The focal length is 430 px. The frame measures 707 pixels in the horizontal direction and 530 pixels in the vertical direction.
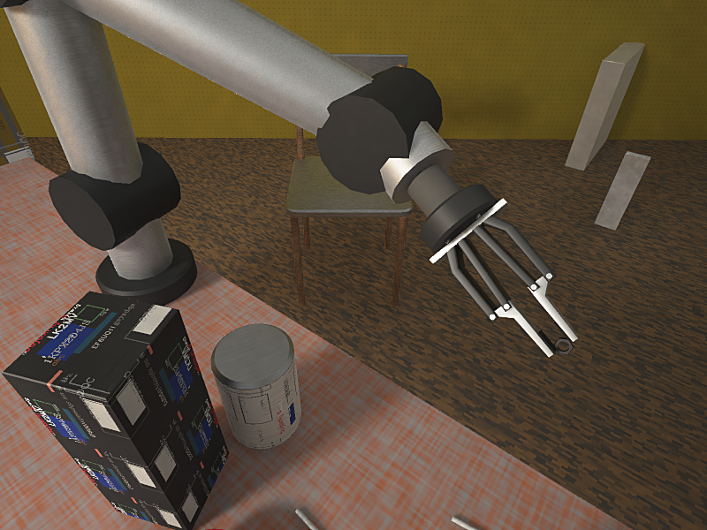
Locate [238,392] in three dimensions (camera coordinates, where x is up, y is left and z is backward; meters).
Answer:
(-0.108, 0.098, -0.362)

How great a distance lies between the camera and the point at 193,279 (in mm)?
606

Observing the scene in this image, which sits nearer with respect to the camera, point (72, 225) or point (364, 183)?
point (364, 183)

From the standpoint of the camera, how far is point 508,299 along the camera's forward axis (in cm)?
37.6

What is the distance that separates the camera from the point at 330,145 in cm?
41.8

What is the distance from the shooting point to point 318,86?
388 millimetres

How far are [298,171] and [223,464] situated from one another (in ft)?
4.46

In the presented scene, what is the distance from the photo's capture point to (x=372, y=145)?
1.302ft

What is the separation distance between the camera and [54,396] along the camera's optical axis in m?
0.25

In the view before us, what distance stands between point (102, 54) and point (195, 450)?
1.248 ft

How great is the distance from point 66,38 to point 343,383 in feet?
1.42

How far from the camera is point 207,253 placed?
6.527 feet

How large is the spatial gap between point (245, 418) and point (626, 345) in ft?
5.43

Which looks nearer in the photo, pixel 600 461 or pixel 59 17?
pixel 59 17

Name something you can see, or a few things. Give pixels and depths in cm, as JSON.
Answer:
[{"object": "box", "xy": [127, 405], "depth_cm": 25.8}, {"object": "can", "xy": [258, 384], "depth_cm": 36.0}]

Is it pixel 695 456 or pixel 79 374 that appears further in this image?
pixel 695 456

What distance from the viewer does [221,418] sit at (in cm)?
45.3

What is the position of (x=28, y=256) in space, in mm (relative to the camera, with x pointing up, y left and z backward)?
(13, 498, -657)
